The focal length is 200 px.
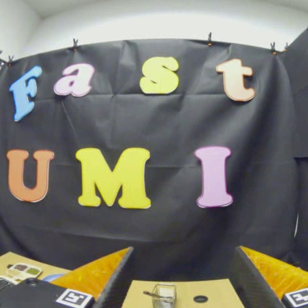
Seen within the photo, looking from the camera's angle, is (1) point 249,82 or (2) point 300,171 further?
(1) point 249,82

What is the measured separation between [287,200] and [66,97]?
4.178 feet

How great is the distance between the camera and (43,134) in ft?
3.173

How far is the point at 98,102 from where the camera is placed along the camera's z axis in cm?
95.9

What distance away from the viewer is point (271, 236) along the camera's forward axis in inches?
30.47

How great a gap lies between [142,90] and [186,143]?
37.3 centimetres

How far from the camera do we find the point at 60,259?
86.2 centimetres

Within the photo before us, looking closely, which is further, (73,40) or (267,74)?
(73,40)

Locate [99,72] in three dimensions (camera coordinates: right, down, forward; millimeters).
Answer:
(-311, -504, 982)

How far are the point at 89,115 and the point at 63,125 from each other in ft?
0.504

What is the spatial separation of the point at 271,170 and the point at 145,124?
63.8cm

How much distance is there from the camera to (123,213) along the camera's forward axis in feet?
2.942

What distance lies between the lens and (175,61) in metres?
0.943

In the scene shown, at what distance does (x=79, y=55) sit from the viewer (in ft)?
3.304

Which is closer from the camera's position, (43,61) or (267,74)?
(267,74)

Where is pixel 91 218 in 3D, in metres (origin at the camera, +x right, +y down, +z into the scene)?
(-0.315, 0.354, 0.901)

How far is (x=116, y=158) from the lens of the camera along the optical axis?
925 mm

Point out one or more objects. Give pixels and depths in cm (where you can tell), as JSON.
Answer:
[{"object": "small metallic toaster", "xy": [164, 297], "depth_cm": 50.1}, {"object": "small pale dish", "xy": [24, 271]}]
